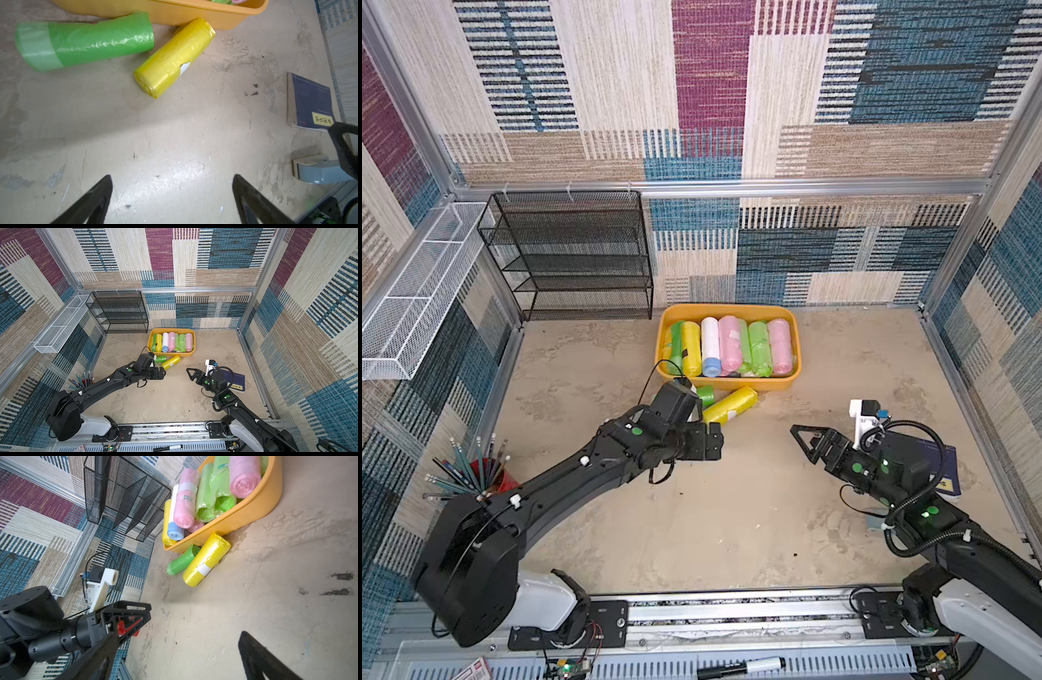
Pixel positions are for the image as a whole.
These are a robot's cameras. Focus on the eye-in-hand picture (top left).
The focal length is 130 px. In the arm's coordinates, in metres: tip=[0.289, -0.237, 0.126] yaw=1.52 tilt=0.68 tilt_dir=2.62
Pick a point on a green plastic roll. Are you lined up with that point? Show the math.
Green plastic roll: at (85, 41)
Where the gripper would land if it went straight down: (149, 152)
Error right in the image ≈ -0.082 m
Error up in the image ≈ 0.127 m
Image right, in the arm's axes = (cos(yaw), sin(yaw)) = (cos(1.52), sin(1.52)) = (0.051, 0.999)
Image up, in the arm's axes = (-sin(yaw), cos(yaw)) = (-0.999, 0.051)
Move = error right × image right + error up × image up = -0.082 × (0.051, 0.999) + 0.127 × (-0.999, 0.051) = (-0.131, -0.075) m
New position = tip + move = (0.289, -0.237) + (-0.131, -0.075) = (0.158, -0.312) m
Distance to move = √((-0.131)² + (-0.075)²) = 0.151 m
Lined up (within 0.02 m)? 0.151 ≥ 0.02, so no
